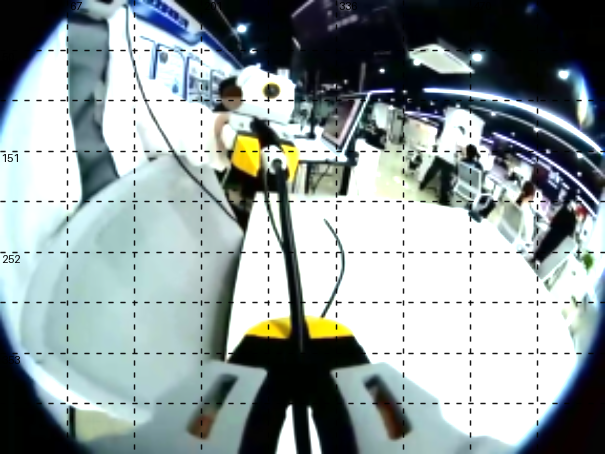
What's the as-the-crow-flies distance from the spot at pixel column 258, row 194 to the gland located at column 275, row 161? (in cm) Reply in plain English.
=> They're about 54.8 cm apart.
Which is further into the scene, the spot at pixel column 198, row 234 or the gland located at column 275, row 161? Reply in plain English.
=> That would be the spot at pixel column 198, row 234.
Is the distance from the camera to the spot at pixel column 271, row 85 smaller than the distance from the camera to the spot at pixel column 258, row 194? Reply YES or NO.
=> YES
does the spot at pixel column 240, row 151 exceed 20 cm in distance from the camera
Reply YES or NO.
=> NO
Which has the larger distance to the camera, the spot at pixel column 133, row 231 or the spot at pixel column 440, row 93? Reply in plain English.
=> The spot at pixel column 440, row 93 lies farther out.
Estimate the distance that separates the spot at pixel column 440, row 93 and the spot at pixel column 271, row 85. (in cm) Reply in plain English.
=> My estimate is 555.8 cm.
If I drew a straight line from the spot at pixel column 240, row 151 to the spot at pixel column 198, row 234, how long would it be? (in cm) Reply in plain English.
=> 21.1 cm
